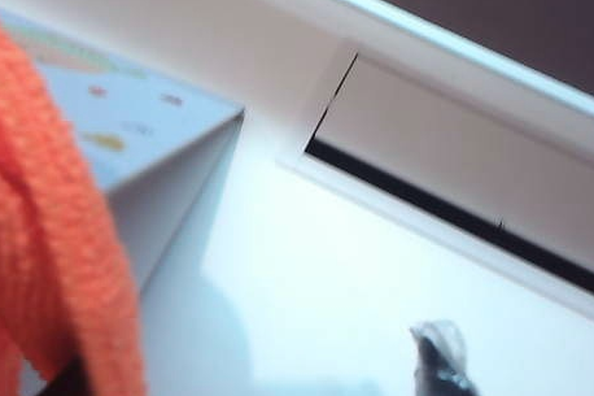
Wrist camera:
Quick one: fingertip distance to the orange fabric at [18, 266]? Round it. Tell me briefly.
Close to 4 centimeters.
